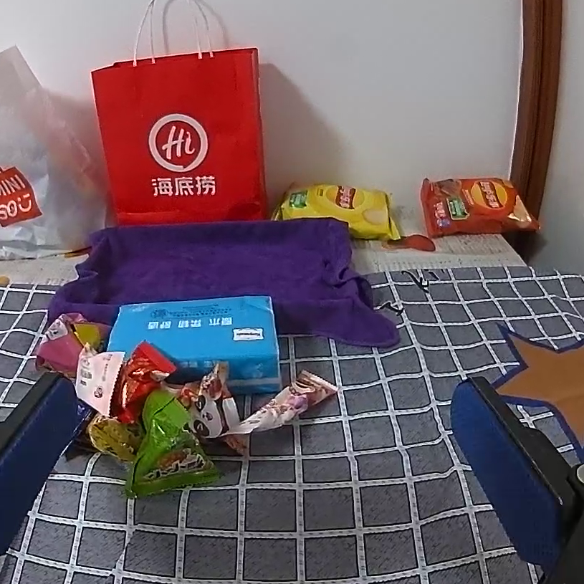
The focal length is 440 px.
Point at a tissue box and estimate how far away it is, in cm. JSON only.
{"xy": [233, 331], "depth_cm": 38.4}
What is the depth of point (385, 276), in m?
0.539
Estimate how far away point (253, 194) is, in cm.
62.1
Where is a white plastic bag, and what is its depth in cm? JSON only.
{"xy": [23, 179], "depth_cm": 57.0}
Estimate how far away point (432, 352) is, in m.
0.420
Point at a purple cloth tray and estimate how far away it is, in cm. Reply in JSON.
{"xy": [297, 263], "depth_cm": 58.2}
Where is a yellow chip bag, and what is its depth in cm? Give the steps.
Pixel: (365, 211)
Endpoints: (282, 202), (391, 217)
Size in pixels = sqrt((391 - 282)^2 + (217 - 202)^2) = 110 px
True size ≈ 16.6 cm
Depth = focal length * true size / size in pixels = 440 * 16.6 / 110 = 66.4 cm
